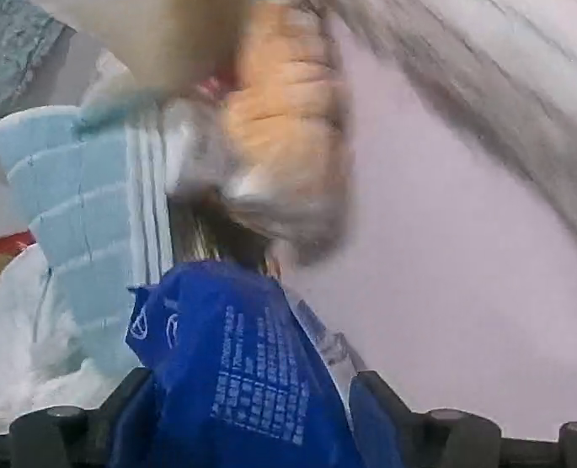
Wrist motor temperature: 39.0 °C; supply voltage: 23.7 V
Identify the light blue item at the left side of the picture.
It looks like a pleated disposable face mask.
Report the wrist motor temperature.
39.0 °C
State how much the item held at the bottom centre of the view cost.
I can't tell its price from the photo.
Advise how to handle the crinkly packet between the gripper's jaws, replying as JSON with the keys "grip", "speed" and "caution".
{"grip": "gentle but secure", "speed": "slow", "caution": "avoid crushing or tearing the thin wrapper"}
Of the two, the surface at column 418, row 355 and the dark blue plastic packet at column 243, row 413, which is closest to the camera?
That would be the dark blue plastic packet at column 243, row 413.
